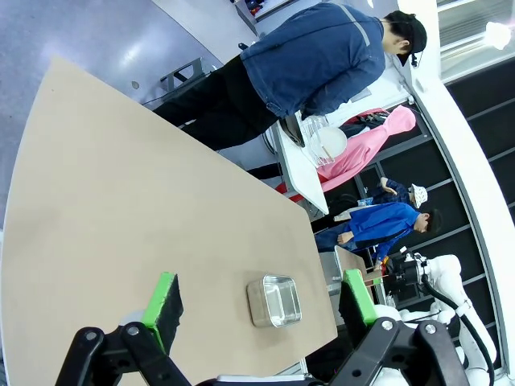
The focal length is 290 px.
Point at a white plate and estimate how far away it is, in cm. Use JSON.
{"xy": [333, 140], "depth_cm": 189.7}
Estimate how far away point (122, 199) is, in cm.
44.3
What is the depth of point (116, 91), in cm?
50.9
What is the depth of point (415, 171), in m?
4.097
